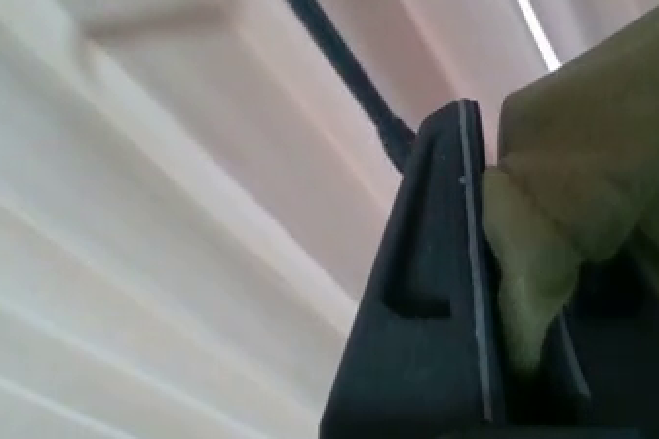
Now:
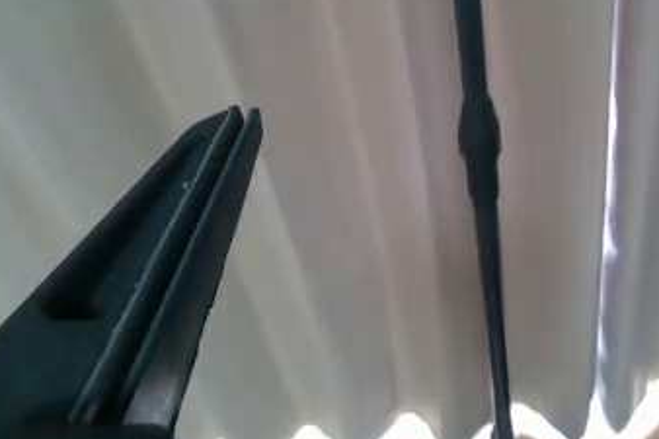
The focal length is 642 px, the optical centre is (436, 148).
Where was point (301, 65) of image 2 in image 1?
[264, 119]
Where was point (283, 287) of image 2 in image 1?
[333, 300]
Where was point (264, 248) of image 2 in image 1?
[302, 274]
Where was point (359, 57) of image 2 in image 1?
[310, 96]
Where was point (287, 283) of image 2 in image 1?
[334, 296]
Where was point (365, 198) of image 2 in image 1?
[370, 207]
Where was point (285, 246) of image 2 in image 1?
[317, 268]
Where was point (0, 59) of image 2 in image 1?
[32, 193]
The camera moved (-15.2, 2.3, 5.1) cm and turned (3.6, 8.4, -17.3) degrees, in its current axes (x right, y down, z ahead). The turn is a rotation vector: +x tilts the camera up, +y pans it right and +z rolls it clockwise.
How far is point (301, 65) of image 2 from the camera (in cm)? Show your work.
In image 1: (264, 119)
Lens distortion: small
With the camera's turn undone = (264, 119) rotated by (-3.6, -8.4, 17.3) degrees = (172, 92)
Parallax in x = 172 - 301 = -129 px
Pixels from centre = 172 - 436 = -264 px
Depth = (focal length * move right - pixels from centre * move ahead) / parallax = (642 * (-15.2) - (-264) * 5.1) / (-129) = (-9758.4 - (-1346.4)) / (-129) = -8412 / (-129) = 65.2 cm
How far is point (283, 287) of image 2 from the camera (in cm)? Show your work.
In image 1: (333, 300)
Lens distortion: small
With the camera's turn undone = (333, 300) rotated by (-3.6, -8.4, 17.3) degrees = (182, 295)
Parallax in x = 182 - 283 = -101 px
Pixels from centre = 182 - 436 = -254 px
Depth = (focal length * move right - pixels from centre * move ahead) / parallax = (642 * (-15.2) - (-254) * 5.1) / (-101) = (-9758.4 - (-1295.4)) / (-101) = -8463 / (-101) = 83.8 cm
